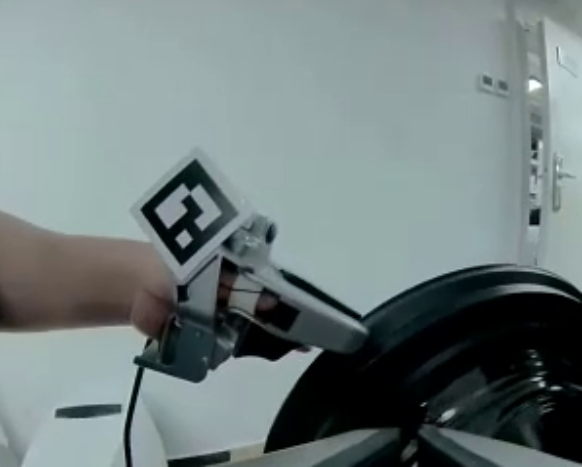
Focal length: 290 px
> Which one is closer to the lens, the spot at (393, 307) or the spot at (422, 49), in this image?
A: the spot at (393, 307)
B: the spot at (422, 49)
A
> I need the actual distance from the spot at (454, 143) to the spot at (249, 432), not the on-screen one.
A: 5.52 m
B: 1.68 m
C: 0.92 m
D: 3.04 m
B
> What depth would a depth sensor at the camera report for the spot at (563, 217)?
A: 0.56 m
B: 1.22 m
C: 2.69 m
B
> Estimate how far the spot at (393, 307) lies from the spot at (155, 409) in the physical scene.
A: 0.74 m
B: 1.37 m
B
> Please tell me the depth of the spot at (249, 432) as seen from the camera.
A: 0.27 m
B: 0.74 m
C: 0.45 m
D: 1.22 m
D
